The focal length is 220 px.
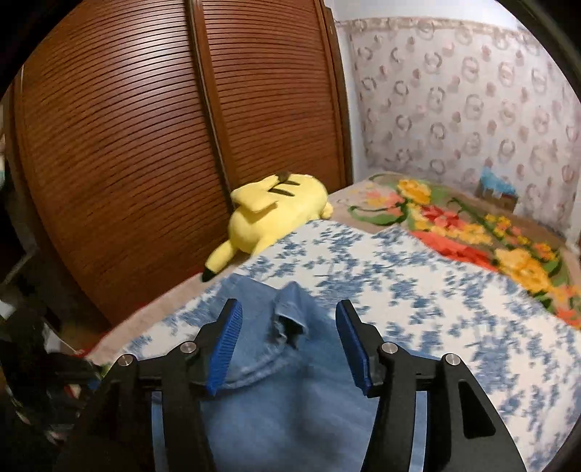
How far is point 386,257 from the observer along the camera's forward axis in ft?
1.20

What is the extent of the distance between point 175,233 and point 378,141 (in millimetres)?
1877

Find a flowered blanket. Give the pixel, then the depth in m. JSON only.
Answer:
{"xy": [472, 232], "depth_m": 0.765}

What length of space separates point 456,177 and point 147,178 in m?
2.04

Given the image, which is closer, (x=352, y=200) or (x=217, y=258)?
(x=217, y=258)

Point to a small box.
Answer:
(498, 189)

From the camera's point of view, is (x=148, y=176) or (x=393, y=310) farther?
(x=148, y=176)

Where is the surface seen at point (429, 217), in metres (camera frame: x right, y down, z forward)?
(0.655, -0.149, 0.894)

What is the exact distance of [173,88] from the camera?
0.53m

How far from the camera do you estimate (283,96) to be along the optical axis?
79.2 centimetres

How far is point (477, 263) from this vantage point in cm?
62.2

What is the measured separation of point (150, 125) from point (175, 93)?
135 millimetres

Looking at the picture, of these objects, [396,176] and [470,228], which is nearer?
[470,228]

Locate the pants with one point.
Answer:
[291,320]

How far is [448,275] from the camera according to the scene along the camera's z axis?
0.30 meters

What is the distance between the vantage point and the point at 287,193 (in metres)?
0.76

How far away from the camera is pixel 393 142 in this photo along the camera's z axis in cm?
169.8

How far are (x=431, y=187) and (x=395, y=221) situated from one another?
481 mm

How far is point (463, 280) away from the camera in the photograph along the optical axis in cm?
28.6

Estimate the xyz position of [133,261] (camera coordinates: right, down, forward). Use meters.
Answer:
(-0.527, 0.039, 0.654)
